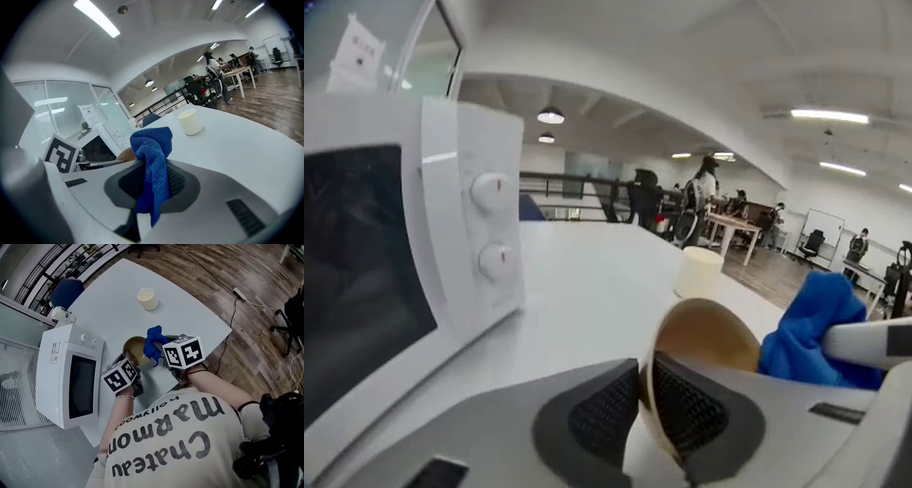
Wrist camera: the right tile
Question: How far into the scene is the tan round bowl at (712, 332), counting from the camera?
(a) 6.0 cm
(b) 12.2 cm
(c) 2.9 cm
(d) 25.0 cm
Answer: (b) 12.2 cm

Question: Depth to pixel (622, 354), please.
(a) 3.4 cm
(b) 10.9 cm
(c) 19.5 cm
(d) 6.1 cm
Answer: (c) 19.5 cm

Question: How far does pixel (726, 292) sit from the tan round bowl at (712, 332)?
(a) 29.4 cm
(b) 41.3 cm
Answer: (a) 29.4 cm

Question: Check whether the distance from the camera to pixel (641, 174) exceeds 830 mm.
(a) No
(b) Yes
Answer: (b) Yes

